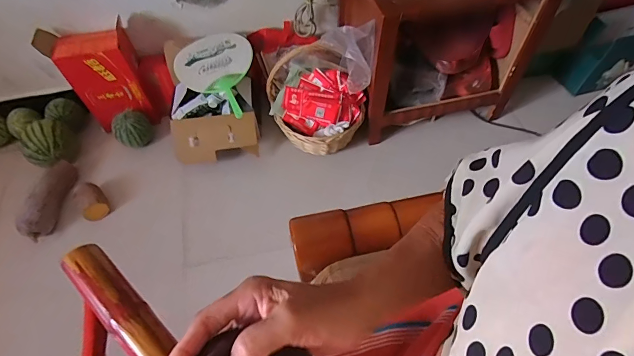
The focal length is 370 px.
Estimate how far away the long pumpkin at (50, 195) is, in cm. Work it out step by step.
Edges: (66, 161), (28, 237)
True span ≈ 27.3 cm
Apparent span = √((66 − 28)² + (237 − 161)²) = 85 px
Depth = focal length × true span ÷ apparent span = 370 × 27.3 ÷ 85 = 118.8 cm
